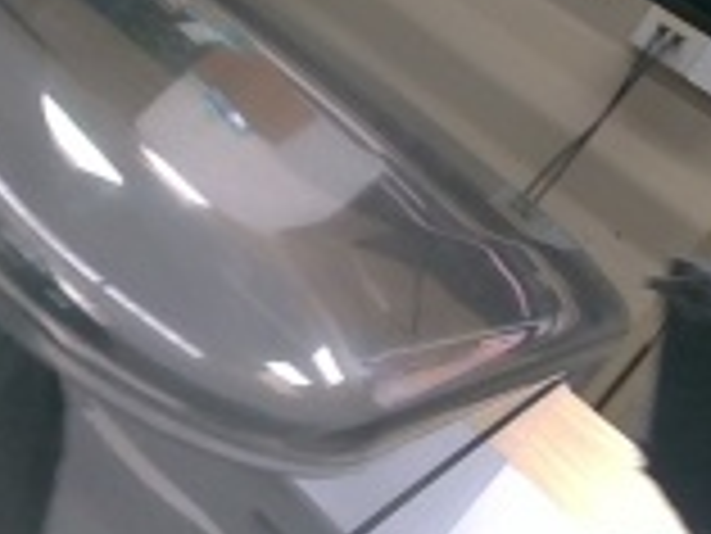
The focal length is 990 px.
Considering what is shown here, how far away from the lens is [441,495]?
299mm

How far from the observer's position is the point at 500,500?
31.1cm

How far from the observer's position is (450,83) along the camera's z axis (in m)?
1.492

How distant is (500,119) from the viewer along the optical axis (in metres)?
1.466

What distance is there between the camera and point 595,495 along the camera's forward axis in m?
0.379

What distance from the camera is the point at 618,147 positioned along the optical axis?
138.5cm

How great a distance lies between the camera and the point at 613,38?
1.347 m

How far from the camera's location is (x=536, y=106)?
142.8 cm
